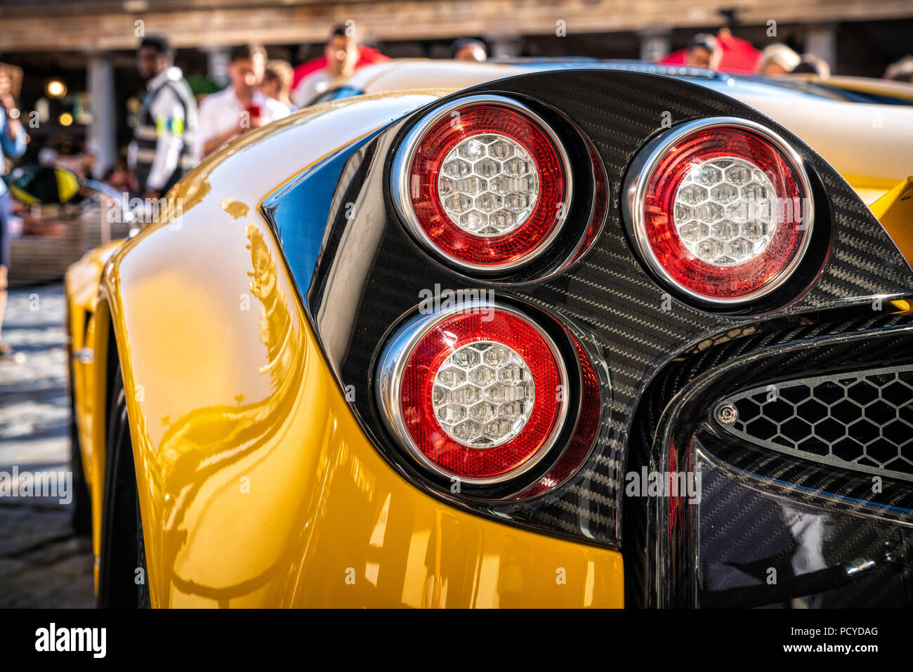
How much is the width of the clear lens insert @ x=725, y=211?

2.7 in

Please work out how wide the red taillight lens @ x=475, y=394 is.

4.7 in

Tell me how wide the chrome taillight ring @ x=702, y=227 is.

4.9 in

